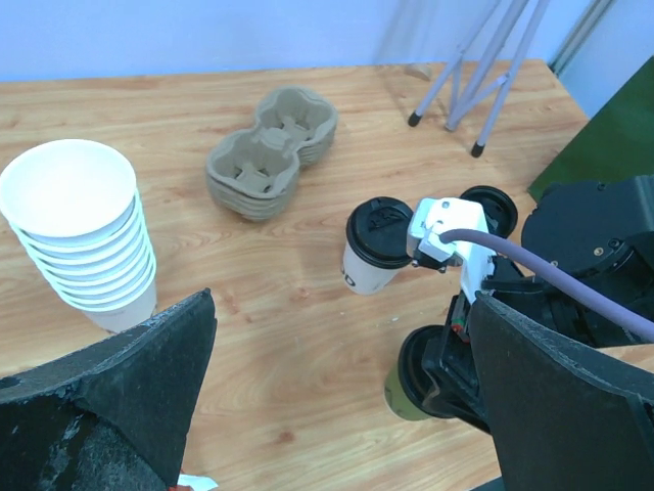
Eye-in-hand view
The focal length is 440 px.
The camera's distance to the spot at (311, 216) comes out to 63.3 cm.
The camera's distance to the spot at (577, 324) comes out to 25.4 cm.
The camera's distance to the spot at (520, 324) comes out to 11.0 cm.
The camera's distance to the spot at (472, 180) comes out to 73.0 cm.
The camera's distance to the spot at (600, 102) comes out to 91.6 cm.
